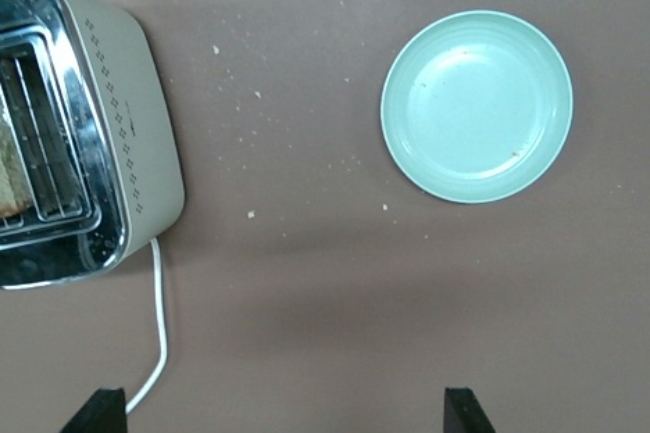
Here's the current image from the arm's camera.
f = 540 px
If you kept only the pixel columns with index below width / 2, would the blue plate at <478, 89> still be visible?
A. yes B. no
B.
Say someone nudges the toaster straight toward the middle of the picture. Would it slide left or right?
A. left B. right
B.
